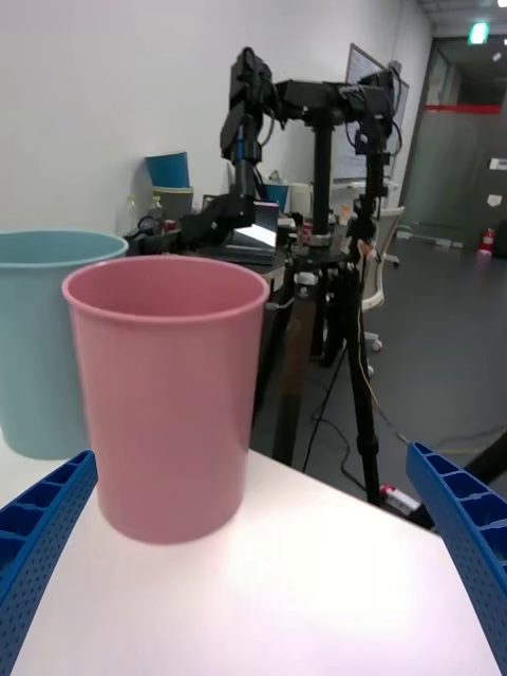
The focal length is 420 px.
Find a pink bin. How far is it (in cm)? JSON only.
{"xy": [168, 374], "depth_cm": 28.9}
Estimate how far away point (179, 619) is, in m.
0.310
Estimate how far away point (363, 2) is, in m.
3.457
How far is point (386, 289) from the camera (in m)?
4.030
